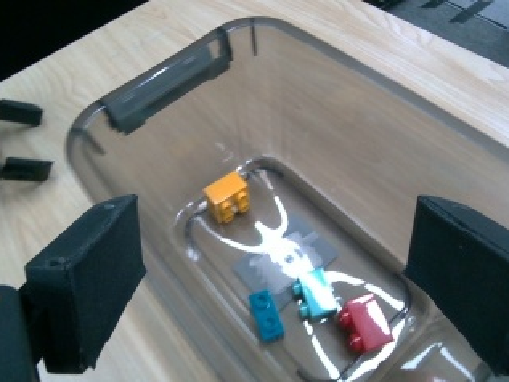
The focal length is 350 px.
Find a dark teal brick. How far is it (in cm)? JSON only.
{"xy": [267, 313], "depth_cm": 23.8}
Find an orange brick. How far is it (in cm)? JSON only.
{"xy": [228, 196], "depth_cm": 27.4}
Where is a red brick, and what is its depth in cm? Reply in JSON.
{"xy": [363, 321], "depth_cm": 22.0}
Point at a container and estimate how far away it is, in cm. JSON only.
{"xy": [357, 151], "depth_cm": 24.1}
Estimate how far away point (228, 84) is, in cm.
26.2
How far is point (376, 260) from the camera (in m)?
0.269
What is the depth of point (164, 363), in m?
0.251
